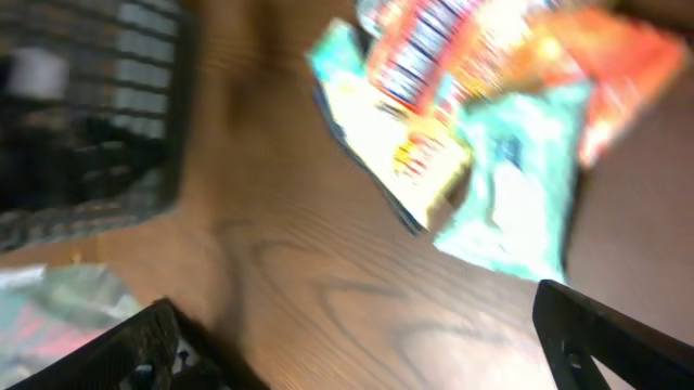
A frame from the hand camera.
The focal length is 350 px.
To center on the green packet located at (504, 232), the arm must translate right.
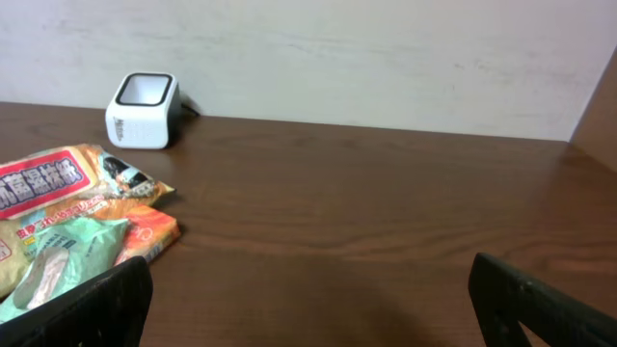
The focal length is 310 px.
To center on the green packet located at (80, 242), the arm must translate left.
